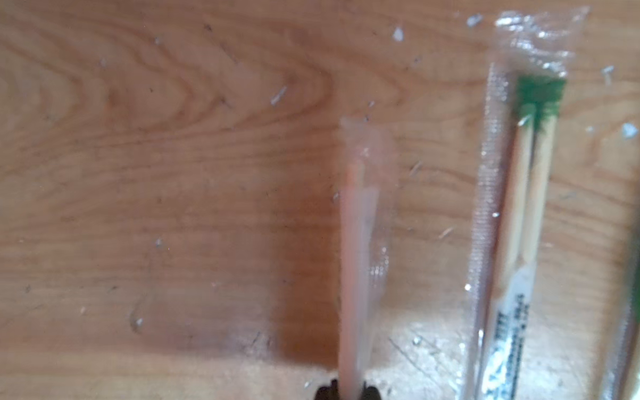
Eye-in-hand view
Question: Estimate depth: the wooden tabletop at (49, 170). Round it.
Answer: Depth: 0.10 m.

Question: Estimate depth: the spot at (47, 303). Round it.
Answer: Depth: 0.11 m.

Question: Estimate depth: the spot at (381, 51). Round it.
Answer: Depth: 0.09 m.

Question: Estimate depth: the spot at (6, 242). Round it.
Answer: Depth: 0.11 m.

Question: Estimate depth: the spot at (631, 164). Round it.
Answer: Depth: 0.09 m.

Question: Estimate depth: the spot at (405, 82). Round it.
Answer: Depth: 0.09 m.

